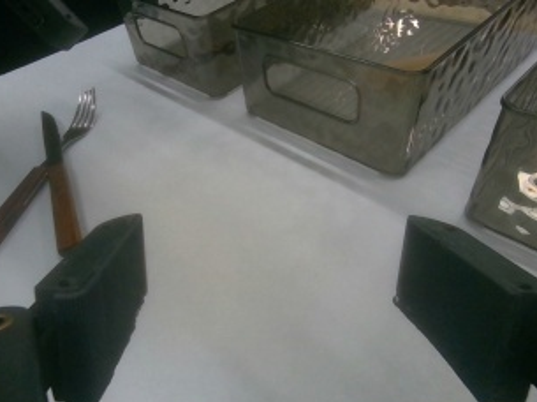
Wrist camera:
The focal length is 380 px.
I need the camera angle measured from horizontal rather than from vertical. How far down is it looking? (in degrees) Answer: 45
